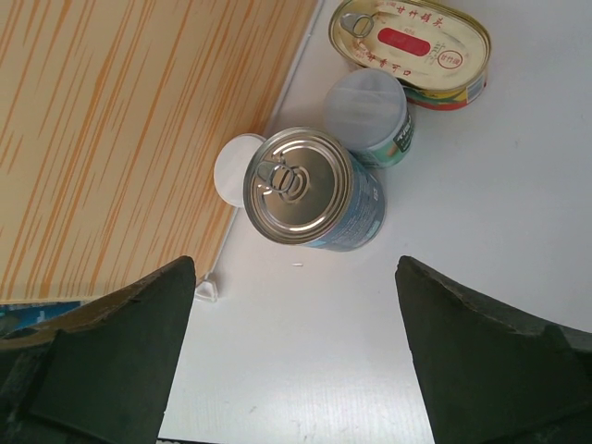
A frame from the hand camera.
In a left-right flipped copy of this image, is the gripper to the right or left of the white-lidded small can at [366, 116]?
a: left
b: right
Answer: b
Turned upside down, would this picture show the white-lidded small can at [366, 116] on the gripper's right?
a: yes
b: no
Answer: b
